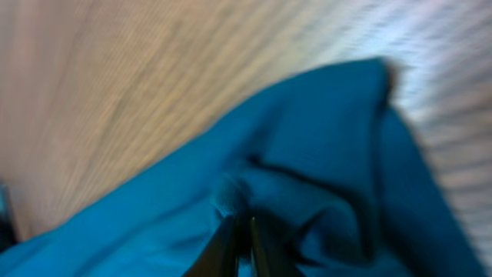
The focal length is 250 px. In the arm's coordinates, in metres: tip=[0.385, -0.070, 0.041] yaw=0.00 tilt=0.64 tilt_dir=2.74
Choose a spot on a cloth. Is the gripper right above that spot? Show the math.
Cloth: pixel (308, 158)
Spot straight below the gripper: (297, 187)
Gap right in the image ≈ 0.009 m
Gap up in the image ≈ 0.019 m
Image right, in the arm's axes = (cos(yaw), sin(yaw)) = (cos(0.00), sin(0.00)) = (1.000, 0.000)
Image up, in the arm's axes = (-sin(yaw), cos(yaw)) = (0.000, 1.000)
Move = gap right · image right + gap up · image up = 0.009 · (1.000, 0.000) + 0.019 · (0.000, 1.000) = (0.009, 0.019) m
Target = tip + move = (0.385, -0.070) + (0.009, 0.019) = (0.394, -0.051) m
Length of the move = √(0.009² + 0.019²) = 0.021 m
Lined up (within 0.02 m)? 0.021 ≥ 0.02, so no
